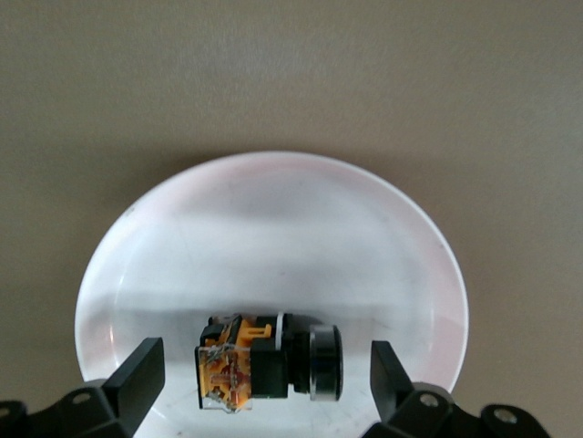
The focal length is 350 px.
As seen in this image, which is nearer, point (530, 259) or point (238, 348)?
point (238, 348)

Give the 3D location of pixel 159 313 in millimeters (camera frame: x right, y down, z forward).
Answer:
(-68, 47, 178)

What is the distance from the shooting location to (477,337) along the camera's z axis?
0.194 metres

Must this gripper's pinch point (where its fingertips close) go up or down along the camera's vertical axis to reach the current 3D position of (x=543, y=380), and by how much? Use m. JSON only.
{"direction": "down", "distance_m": 0.034}

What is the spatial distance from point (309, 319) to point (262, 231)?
54 millimetres

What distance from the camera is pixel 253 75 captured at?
0.155 m

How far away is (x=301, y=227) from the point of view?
0.557ft

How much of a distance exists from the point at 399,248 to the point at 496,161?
6.4 cm

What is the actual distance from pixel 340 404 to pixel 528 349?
111mm

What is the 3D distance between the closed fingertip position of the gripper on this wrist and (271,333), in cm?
0.7

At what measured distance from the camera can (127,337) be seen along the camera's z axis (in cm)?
17.6

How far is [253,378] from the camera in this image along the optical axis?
0.515 ft

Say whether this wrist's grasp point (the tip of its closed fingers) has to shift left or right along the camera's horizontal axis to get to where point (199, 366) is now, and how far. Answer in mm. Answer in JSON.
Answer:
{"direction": "left", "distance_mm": 31}

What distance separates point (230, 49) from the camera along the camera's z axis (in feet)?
0.497

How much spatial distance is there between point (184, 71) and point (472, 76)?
130mm

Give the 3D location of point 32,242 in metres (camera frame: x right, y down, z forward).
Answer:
(-0.125, 0.010, 0.167)

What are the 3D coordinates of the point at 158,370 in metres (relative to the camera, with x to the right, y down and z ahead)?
(-0.056, 0.062, 0.145)

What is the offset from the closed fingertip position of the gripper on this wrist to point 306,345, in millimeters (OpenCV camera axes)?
(17, -1, 2)

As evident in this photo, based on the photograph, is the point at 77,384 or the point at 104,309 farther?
the point at 77,384

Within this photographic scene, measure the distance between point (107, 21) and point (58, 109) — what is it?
0.143ft

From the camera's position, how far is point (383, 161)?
168mm

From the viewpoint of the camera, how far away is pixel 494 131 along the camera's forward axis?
0.167 meters

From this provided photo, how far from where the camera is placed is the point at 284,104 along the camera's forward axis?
0.159m

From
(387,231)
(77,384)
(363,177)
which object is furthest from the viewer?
(77,384)

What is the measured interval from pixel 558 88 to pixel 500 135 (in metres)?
0.033

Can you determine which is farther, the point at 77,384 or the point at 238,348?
the point at 77,384

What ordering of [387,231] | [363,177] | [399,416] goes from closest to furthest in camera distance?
[399,416]
[363,177]
[387,231]
